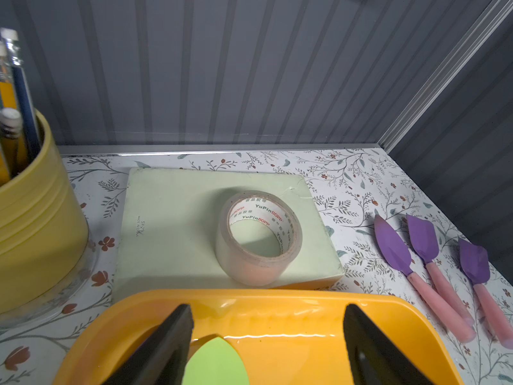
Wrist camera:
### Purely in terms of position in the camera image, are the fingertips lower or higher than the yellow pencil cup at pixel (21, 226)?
Lower.

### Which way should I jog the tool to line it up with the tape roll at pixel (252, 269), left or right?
Left.

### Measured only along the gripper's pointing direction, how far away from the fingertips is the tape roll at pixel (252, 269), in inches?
4.0 in.

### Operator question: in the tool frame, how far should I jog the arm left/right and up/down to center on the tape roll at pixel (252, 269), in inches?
Left: 0.5 in and down: 3.1 in.

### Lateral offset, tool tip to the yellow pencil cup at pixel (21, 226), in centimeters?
Left: 15.0 cm.

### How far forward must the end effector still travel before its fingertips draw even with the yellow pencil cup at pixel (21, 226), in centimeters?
4.7 cm.

